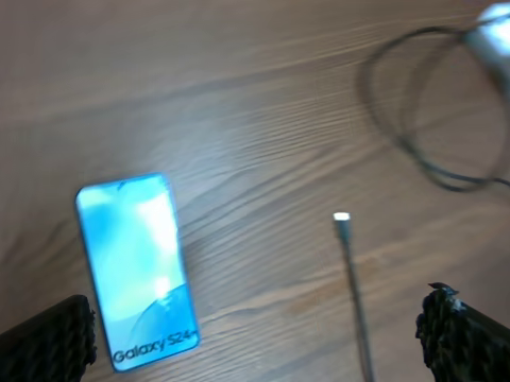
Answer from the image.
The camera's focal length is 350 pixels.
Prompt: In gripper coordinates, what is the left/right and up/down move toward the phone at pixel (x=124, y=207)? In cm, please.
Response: 10.4 centimetres to the left, 7.0 centimetres down

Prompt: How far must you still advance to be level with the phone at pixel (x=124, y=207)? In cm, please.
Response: 18.8 centimetres

